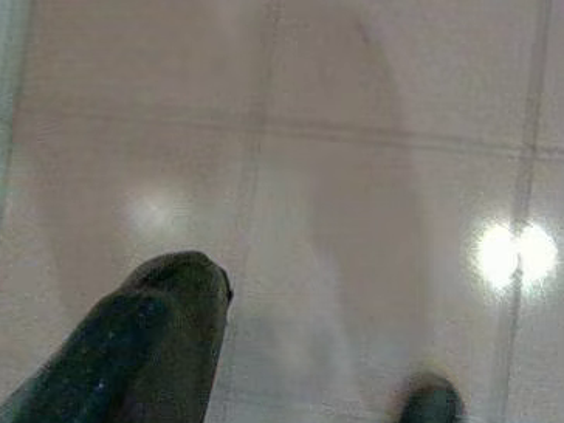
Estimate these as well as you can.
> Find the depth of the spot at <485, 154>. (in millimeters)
624 millimeters
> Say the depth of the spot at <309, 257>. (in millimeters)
650 millimeters
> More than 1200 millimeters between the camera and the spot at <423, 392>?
No
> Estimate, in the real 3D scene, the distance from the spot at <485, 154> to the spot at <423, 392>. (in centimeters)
25 centimeters
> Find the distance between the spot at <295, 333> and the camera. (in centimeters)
65 centimeters
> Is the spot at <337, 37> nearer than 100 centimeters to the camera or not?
Yes
